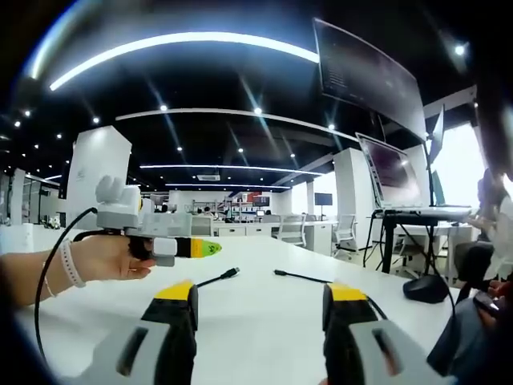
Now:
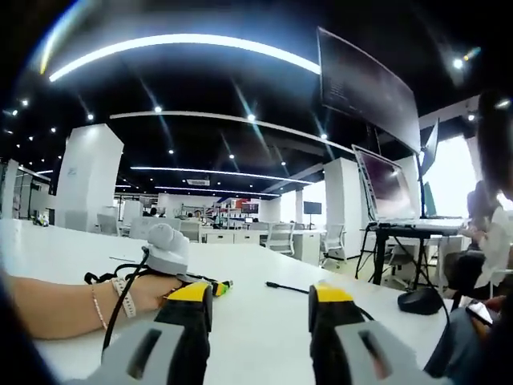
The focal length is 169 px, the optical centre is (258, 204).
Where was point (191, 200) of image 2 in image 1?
[203, 196]
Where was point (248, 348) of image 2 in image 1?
[252, 332]
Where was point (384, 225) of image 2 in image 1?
[389, 212]
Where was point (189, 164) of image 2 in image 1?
[198, 160]
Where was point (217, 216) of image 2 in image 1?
[229, 210]
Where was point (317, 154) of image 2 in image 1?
[326, 145]
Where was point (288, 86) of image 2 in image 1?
[293, 78]
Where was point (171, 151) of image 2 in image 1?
[179, 149]
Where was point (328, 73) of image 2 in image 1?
[326, 62]
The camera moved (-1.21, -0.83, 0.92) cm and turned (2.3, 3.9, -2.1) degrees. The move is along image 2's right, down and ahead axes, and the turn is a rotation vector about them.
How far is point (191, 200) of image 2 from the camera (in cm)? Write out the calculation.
Match in image 1: (203, 196)
Lens distortion: small
With the camera's turn undone = (203, 196) rotated by (-2.3, -3.9, 2.1) degrees = (190, 200)
Shift in x = 190 - 191 = -1 px, too small to triangulate
Depth ≈ 522.5 cm
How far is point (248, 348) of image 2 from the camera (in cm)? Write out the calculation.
Match in image 1: (252, 332)
Lens distortion: too large to triangulate
Depth ≈ 14.3 cm
